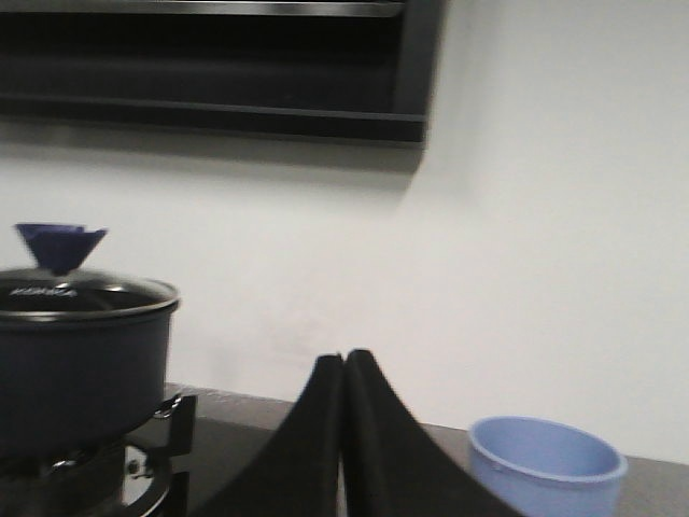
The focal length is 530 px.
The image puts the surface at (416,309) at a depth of 58.6 cm.
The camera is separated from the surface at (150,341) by 37.5 cm.
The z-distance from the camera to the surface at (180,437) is 43.9 cm.
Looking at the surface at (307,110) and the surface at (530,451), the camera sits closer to the surface at (530,451).
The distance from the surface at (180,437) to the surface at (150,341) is 11.1 cm.
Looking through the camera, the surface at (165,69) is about 61.3 cm away.
